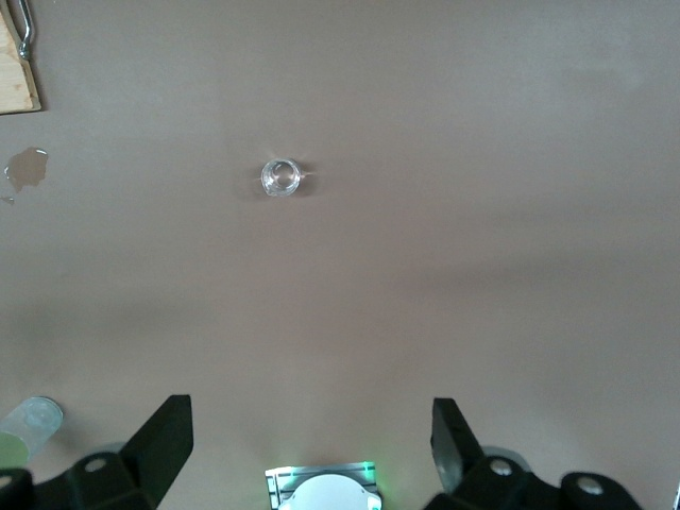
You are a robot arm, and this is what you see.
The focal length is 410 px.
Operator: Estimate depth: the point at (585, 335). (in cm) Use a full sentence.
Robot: Looking through the camera, the point at (585, 335) is about 67.9 centimeters away.
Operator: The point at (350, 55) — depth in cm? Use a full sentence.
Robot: The camera is separated from the point at (350, 55) by 54.5 centimeters.
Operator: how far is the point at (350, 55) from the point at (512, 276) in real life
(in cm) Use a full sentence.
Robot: The Euclidean distance from the point at (512, 276) to the point at (350, 55) measures 40.7 centimeters.
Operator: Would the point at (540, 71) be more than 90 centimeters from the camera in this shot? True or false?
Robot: false
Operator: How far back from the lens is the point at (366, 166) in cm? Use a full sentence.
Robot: From where the picture was taken, the point at (366, 166) is about 58.8 centimeters away.
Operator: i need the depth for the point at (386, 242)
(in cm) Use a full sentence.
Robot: The depth of the point at (386, 242) is 62.2 centimeters.
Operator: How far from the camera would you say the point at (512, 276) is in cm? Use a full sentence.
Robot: Seen from the camera, the point at (512, 276) lies at a depth of 64.4 centimeters.
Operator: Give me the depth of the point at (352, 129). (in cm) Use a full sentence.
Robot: The estimated depth of the point at (352, 129) from the camera is 57.3 centimeters.
